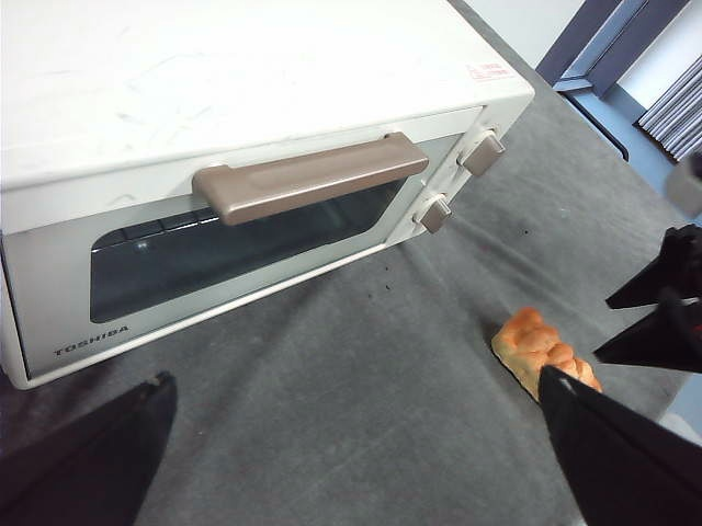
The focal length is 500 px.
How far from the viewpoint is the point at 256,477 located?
336 mm

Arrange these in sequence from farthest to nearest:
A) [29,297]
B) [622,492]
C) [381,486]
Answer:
1. [381,486]
2. [29,297]
3. [622,492]

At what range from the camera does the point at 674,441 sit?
0.08 meters

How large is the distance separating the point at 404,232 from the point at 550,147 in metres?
0.43

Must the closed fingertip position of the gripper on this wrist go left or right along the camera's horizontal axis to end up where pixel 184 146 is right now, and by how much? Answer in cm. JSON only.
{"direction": "left", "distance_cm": 7.3}

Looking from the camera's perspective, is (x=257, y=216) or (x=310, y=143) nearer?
(x=257, y=216)

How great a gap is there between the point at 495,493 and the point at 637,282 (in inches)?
8.15

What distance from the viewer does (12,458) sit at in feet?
0.27

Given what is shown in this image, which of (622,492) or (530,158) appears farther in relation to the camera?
(530,158)

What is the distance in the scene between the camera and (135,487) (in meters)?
0.10

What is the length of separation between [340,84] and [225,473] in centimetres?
25.6

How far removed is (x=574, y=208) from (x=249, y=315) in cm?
50.8

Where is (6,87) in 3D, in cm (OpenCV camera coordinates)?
(-13.1, -6.6, 18.5)

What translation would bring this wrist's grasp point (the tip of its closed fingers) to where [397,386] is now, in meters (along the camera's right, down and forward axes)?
(0.031, 0.074, 0.297)

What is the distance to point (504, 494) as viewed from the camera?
40.1 cm

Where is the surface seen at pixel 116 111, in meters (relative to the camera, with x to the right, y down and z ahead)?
(-0.097, -0.061, 0.200)

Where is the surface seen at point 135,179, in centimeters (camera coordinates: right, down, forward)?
(-9.0, -3.4, 20.2)

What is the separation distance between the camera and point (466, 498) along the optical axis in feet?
1.27

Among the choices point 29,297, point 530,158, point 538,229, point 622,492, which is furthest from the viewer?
point 530,158

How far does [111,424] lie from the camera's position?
94 mm

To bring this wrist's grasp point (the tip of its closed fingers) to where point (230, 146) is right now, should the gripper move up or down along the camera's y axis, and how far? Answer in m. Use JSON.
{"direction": "up", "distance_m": 0.081}

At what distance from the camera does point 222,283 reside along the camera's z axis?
13.34 inches

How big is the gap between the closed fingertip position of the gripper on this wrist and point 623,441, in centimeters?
5.8

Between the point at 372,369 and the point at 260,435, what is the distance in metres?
0.11

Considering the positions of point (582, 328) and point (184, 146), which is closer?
point (184, 146)

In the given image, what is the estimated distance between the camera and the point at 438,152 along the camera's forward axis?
0.36m

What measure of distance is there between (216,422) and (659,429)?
31.0 cm
